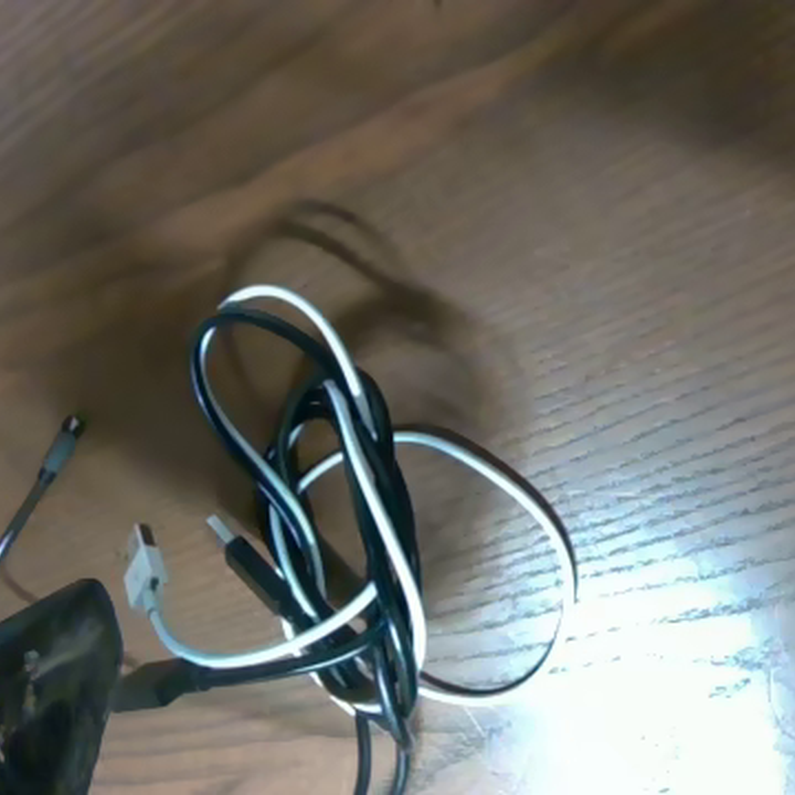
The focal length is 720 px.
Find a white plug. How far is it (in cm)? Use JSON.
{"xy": [146, 575], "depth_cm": 26.7}
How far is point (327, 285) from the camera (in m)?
0.23
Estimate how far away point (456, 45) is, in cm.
20.8
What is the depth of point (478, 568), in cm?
23.3
